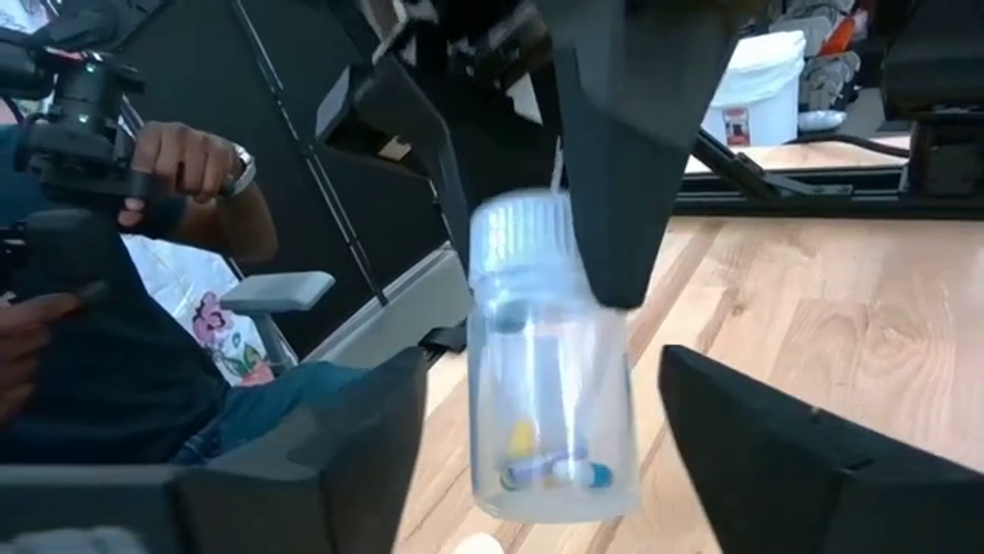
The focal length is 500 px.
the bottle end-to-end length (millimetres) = 62
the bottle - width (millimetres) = 30
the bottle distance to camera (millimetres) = 86
